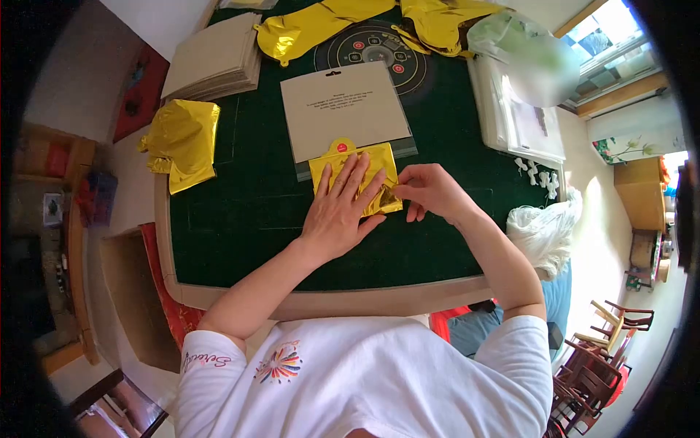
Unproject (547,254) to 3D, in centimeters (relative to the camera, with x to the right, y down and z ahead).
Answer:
(42.1, 8.2, 33.9)

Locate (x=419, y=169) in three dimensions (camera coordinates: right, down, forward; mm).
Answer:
(95, -66, 305)

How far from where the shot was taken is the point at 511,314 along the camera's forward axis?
25.8 cm

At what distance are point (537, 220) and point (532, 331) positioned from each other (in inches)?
8.87

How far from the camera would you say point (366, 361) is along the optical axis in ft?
0.74

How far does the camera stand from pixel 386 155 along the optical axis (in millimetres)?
324

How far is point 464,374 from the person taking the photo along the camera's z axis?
0.602 feet

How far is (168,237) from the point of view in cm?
32.7

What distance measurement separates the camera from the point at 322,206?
316 mm

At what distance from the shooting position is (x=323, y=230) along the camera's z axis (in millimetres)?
303

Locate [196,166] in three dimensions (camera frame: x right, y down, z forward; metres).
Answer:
(-0.263, -0.084, 0.305)

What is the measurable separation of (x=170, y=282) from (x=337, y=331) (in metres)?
0.35

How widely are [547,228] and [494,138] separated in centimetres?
20.1

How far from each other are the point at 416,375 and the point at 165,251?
475mm

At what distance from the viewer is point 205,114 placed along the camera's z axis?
0.31m

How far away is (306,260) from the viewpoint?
299 millimetres
